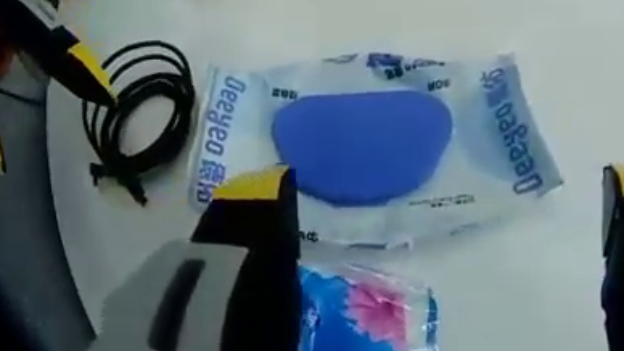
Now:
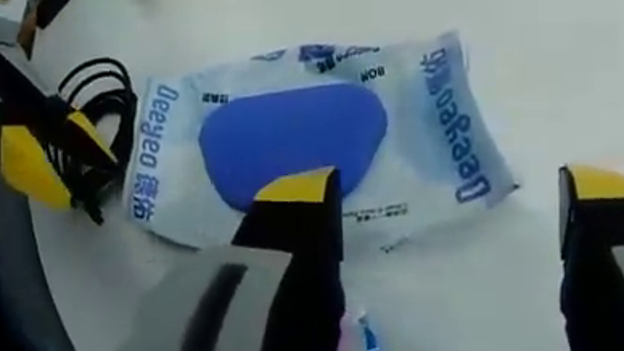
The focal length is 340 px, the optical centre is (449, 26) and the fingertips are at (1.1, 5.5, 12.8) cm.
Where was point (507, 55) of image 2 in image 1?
[548, 77]
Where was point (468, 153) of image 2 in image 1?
[524, 155]
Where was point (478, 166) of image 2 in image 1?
[533, 165]
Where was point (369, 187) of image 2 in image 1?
[439, 179]
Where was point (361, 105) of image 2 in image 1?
[429, 111]
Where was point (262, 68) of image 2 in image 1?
[333, 70]
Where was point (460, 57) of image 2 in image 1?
[517, 77]
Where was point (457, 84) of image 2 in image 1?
[515, 99]
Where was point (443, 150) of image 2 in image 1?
[501, 152]
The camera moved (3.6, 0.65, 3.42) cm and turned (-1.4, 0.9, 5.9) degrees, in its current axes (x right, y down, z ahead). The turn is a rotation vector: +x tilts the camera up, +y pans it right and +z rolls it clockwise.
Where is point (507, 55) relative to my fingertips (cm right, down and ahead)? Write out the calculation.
In image 1: (548, 77)
Lens distortion: too large to triangulate
Depth by eye ≈ 20.5 cm
Right of the camera = (x − centre x) × depth ÷ focal length = (507 − 449) × 20.5 ÷ 340 = 3.5 cm
Down from the camera = (y − centre y) × depth ÷ focal length = (55 − 26) × 20.5 ÷ 340 = 1.7 cm
From the fingertips = (right, down, depth) − fingertips = (3.5, 1.7, 20.5) − (1.1, 5.5, 12.8) = (2.4, -3.8, 7.7) cm
Is that point where the fingertips would close? no
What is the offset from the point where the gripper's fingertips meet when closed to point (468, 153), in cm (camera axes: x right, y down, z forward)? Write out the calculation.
In image 1: (524, 155)
Lens distortion: too large to triangulate
Depth by eye ≈ 13.7 cm
Right of the camera ≈ 0.8 cm
Down from the camera ≈ 5.4 cm
From the fingertips = (right, down, depth) − fingertips = (0.8, 5.4, 13.7) − (1.1, 5.5, 12.8) = (-0.3, -0.1, 0.9) cm
Is that point where the fingertips would close? maybe
